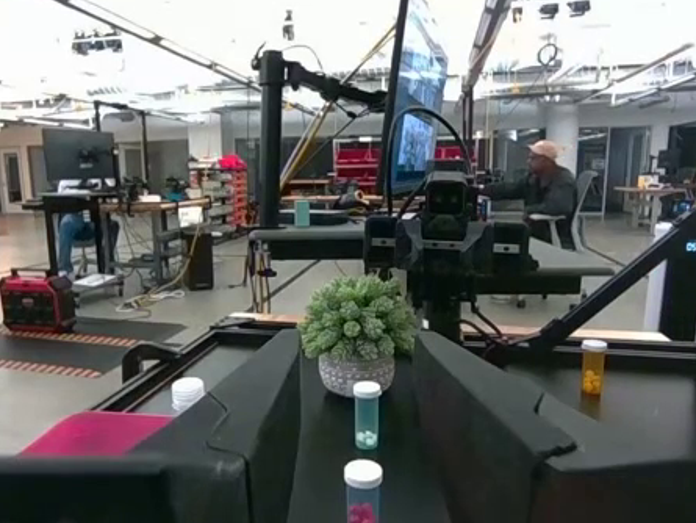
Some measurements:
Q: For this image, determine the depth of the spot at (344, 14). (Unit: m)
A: It's about 4.508 m away.
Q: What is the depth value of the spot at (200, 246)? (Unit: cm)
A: It's about 412.7 cm away.
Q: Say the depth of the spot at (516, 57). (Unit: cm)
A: 470.1 cm from the camera.
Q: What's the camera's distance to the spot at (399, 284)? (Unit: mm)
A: It's 627 mm away.
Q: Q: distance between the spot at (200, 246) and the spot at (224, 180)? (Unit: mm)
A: Estimated: 987 mm.
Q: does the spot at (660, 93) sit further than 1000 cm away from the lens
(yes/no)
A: No.
